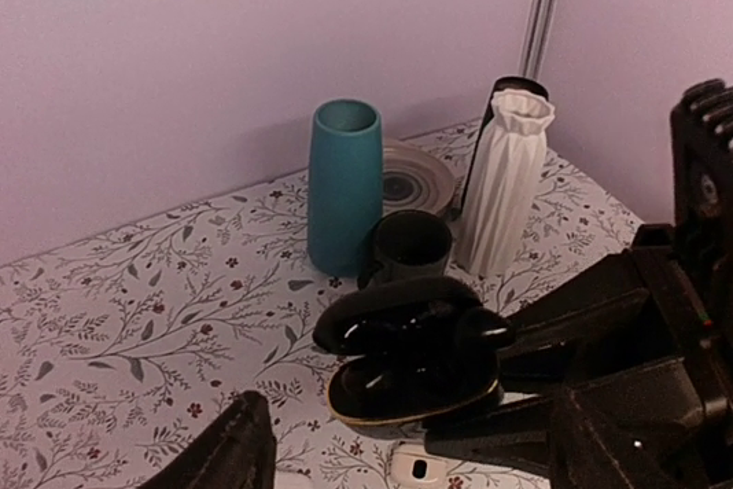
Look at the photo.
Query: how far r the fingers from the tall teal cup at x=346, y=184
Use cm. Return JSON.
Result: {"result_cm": 40.7}
